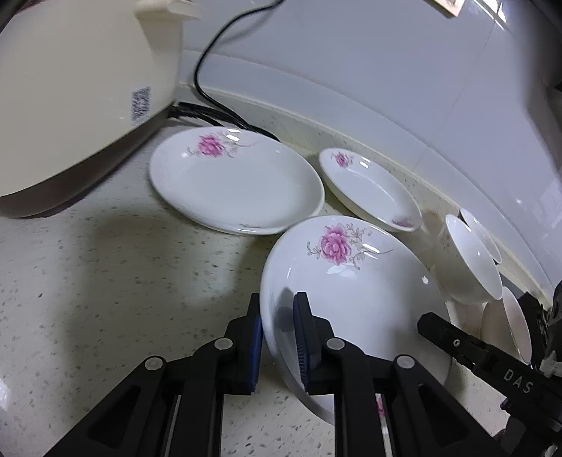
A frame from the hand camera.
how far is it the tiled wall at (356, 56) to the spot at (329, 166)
16.1 cm
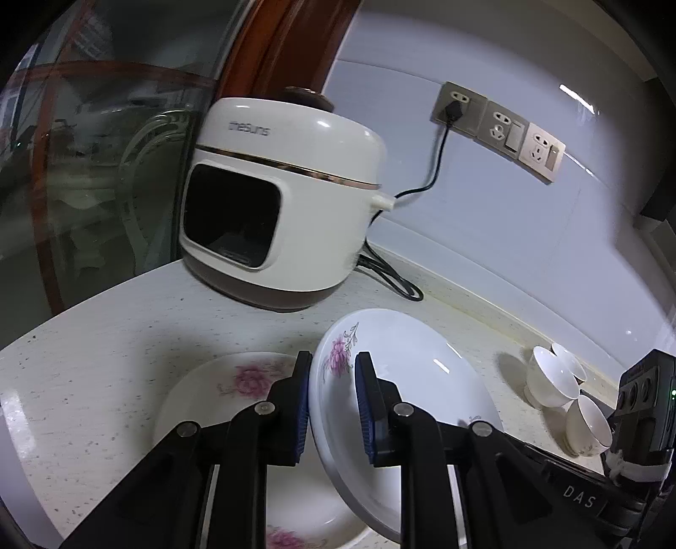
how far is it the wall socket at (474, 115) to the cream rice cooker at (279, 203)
39.9 cm
